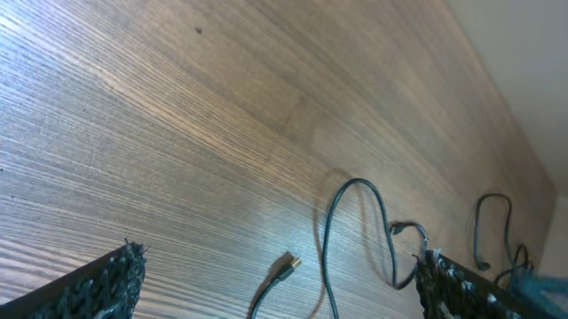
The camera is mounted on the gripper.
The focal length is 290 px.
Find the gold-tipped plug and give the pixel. <286, 269>
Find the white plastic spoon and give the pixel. This photo doesn't show any white plastic spoon.
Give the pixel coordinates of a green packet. I don't see the green packet anywhere in the frame.
